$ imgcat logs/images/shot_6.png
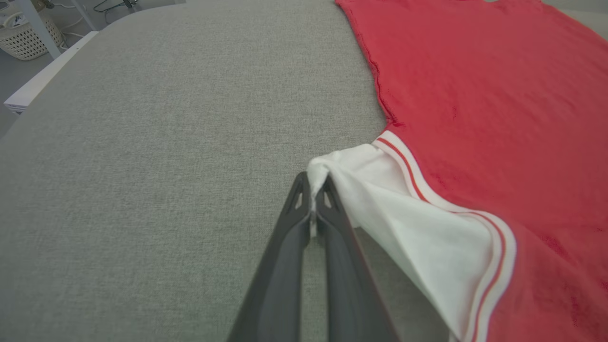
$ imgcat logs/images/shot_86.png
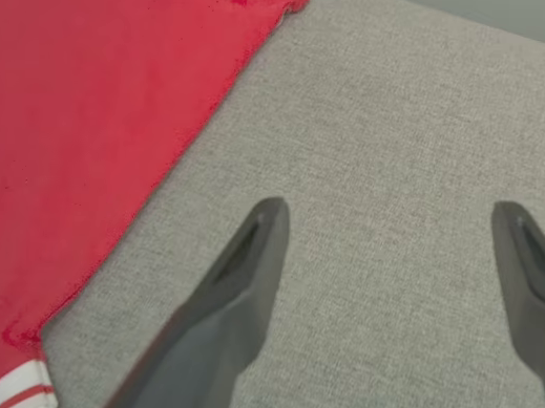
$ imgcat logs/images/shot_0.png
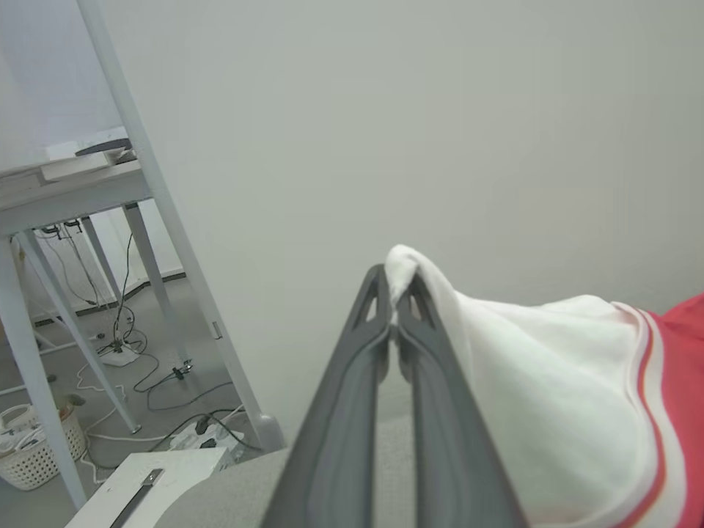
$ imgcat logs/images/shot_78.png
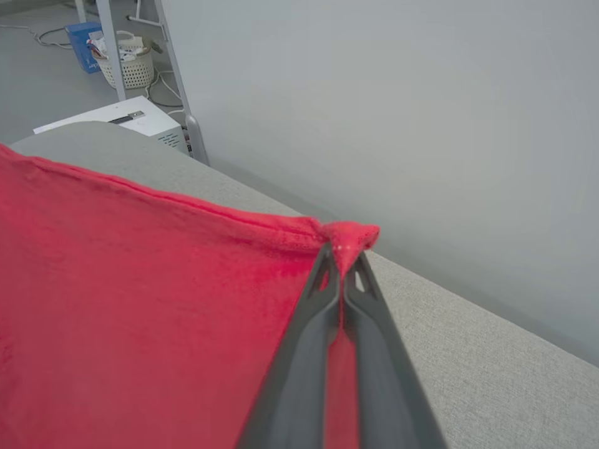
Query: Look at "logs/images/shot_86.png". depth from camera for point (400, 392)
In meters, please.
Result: 0.215 meters
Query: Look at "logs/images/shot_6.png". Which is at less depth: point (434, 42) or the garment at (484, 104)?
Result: The garment at (484, 104)
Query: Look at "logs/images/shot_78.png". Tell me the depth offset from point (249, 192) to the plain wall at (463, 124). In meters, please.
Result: -0.101 meters
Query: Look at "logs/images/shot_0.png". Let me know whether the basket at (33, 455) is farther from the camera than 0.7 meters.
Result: Yes
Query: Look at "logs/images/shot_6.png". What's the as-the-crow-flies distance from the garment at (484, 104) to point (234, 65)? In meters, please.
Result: 0.235 meters
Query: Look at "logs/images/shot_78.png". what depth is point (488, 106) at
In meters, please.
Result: 0.350 meters
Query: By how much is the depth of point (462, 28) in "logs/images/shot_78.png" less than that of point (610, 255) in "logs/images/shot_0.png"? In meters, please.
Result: 0.240 meters
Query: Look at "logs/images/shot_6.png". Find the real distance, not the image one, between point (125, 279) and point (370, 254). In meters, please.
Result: 0.148 meters
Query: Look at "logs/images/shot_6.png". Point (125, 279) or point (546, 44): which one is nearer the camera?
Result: Point (125, 279)
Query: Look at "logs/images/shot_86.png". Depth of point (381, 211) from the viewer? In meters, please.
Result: 0.258 meters
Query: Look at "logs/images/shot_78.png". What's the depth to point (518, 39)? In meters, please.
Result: 0.293 meters
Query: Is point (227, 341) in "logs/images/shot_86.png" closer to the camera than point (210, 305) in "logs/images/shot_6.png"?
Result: Yes
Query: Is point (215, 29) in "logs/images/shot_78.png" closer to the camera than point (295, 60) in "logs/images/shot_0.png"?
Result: No
